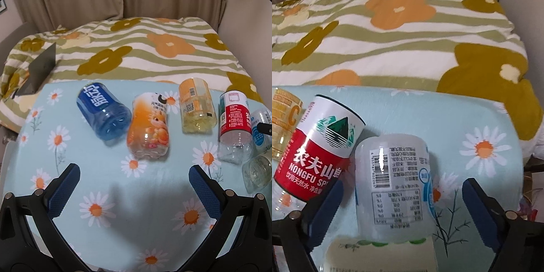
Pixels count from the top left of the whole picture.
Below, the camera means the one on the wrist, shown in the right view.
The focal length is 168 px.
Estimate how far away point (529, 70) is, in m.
0.54
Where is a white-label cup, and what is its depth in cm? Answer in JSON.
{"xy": [394, 187], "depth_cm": 10.3}
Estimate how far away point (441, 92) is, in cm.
30.1
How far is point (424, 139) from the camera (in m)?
0.17
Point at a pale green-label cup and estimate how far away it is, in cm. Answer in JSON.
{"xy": [383, 268], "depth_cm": 8.5}
